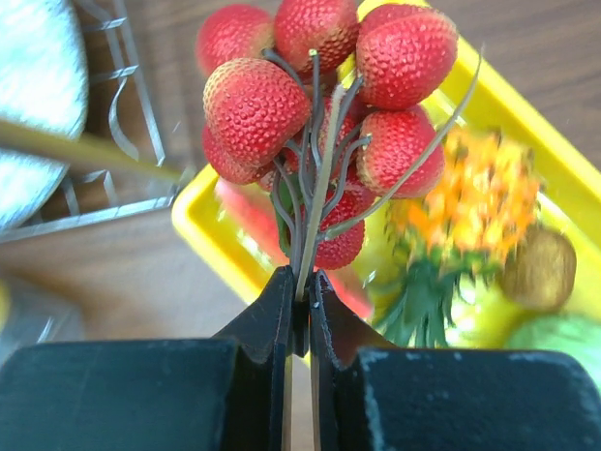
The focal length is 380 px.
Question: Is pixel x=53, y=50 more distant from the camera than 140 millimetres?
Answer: yes

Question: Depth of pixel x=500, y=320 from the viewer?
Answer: Pixel x=500, y=320 sits about 32.5 centimetres away.

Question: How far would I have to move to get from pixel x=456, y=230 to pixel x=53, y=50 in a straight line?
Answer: ~34.9 centimetres

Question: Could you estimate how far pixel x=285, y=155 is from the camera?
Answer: 15.7 centimetres or so.

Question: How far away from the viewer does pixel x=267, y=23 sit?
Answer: Estimated at 16.2 centimetres.

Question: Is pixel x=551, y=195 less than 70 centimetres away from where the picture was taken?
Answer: yes

